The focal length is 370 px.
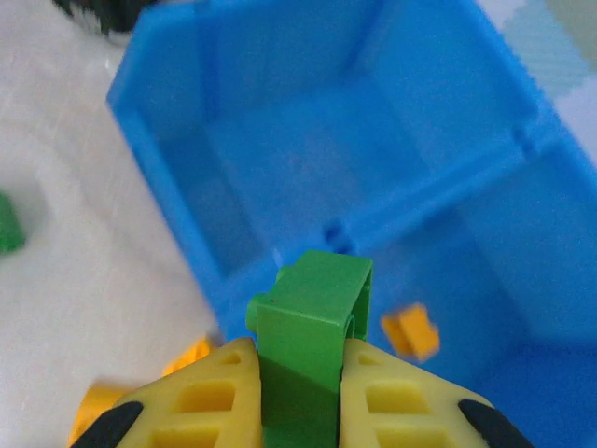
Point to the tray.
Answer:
(149, 149)

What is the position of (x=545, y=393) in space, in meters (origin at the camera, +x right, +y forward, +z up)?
(0.156, 0.225, -0.104)

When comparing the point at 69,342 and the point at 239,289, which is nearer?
the point at 239,289

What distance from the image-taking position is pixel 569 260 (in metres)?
0.248

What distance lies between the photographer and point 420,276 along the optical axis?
297 mm

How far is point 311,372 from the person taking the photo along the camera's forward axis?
0.077 m

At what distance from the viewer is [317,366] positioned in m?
0.076

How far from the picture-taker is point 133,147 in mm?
227

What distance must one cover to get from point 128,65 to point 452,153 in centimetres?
23.8

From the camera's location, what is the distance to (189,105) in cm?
26.2

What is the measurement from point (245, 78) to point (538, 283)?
268mm

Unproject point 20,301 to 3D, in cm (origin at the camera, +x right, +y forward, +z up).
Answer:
(-18.1, 23.9, -5.1)

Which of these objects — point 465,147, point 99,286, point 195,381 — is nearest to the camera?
point 195,381

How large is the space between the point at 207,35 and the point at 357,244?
0.487ft

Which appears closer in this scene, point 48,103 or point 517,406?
point 517,406

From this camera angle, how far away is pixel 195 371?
7.5 centimetres

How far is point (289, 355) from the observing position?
7.7cm

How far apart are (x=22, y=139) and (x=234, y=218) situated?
16.5 cm
